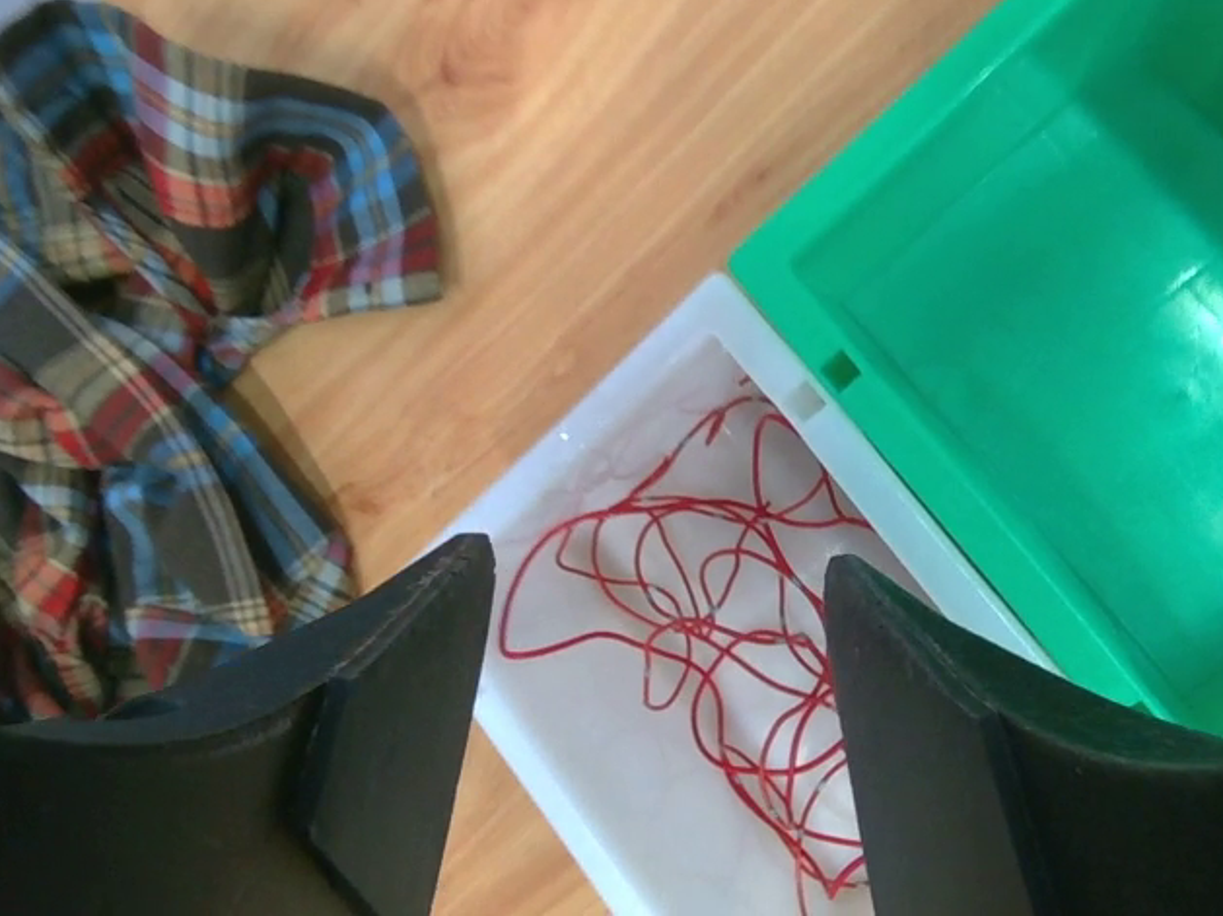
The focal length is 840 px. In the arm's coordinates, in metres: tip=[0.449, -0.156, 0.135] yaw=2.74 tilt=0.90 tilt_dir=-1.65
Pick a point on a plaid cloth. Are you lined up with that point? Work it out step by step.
Plaid cloth: pixel (109, 201)
Going straight down, the gripper lands at: (801, 509)
Error right in the picture: about -0.244 m
Error up in the picture: about 0.104 m
Picture right, in the arm's axes = (cos(yaw), sin(yaw)) = (cos(2.74), sin(2.74)) = (-0.920, 0.391)
Picture up, in the arm's axes = (-sin(yaw), cos(yaw)) = (-0.391, -0.920)
Move = error right * picture right + error up * picture up = -0.244 * (-0.920, 0.391) + 0.104 * (-0.391, -0.920) = (0.184, -0.191) m
New position = tip + move = (0.449, -0.156) + (0.184, -0.191) = (0.633, -0.347) m
Distance to move = sqrt(0.184^2 + (-0.191)^2) = 0.265 m
Lined up (within 0.02 m)? 0.265 >= 0.02, so no
